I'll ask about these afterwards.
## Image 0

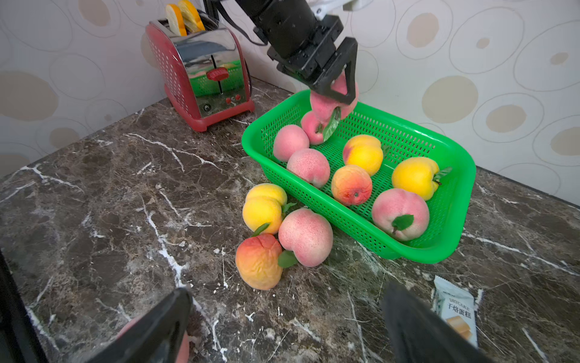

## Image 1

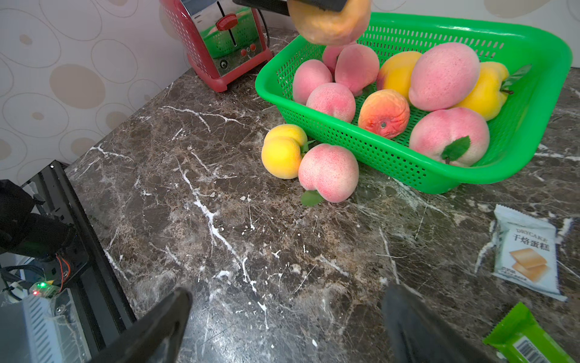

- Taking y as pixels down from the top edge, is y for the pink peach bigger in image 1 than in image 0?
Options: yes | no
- no
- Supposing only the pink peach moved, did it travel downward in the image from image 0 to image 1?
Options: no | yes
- no
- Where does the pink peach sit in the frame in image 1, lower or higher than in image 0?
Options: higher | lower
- higher
